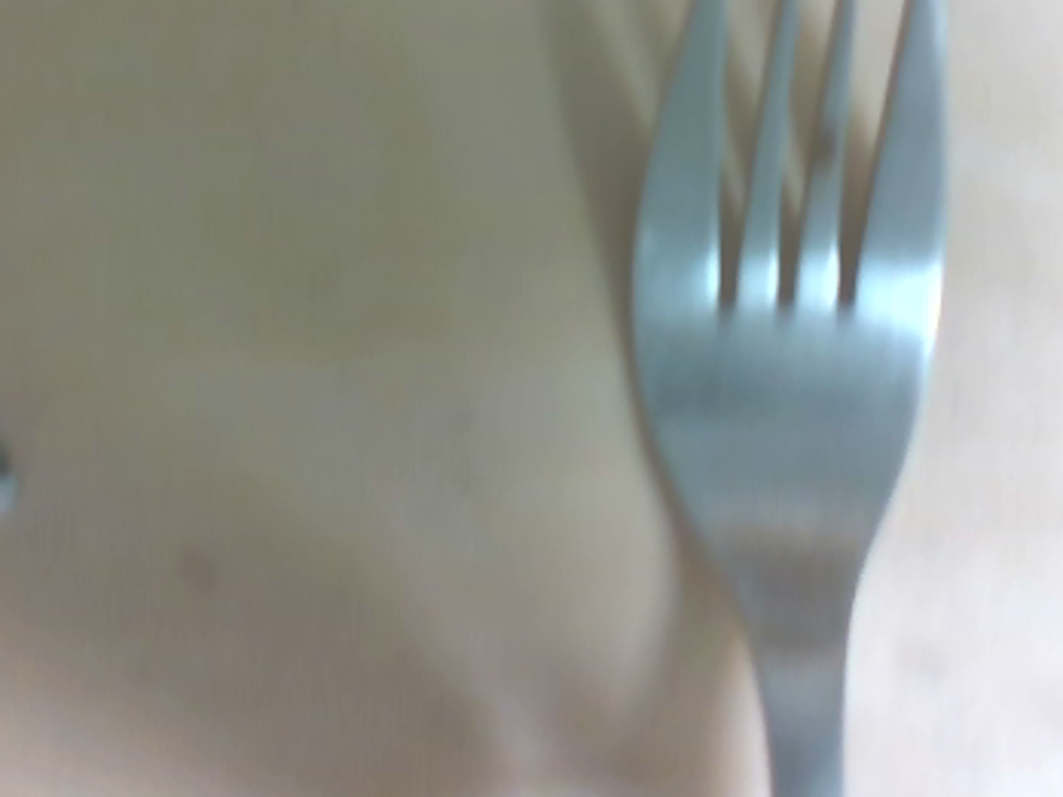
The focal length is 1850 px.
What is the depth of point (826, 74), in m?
0.174
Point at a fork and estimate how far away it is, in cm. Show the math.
Position in the image: (780, 389)
Endpoints: (647, 414), (912, 427)
Span in pixels = sqrt((912 - 647)**2 + (427 - 414)**2) = 265 px
Real span ~ 2.4 cm
Distance = focal length * real span / span in pixels = 1850 * 2.4 / 265 = 16.8 cm
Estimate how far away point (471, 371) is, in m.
0.173
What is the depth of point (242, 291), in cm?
17.3
